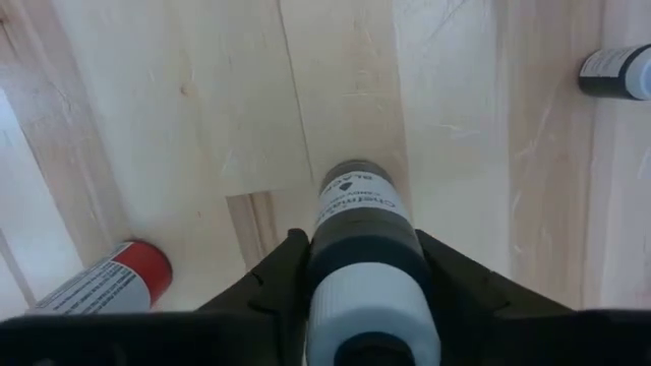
1. what depth is the white cap located at column 369, row 298 at
2.4 in.
2. For a straight-on approach to the small bottle located at column 615, row 70, what lateral and vertical repositioning does the gripper need first?
Right: 3.5 in; up: 2.1 in.
3. How far forward of the tool tip is the small bottle located at column 615, row 70, along the tool axis?
1.0 in.
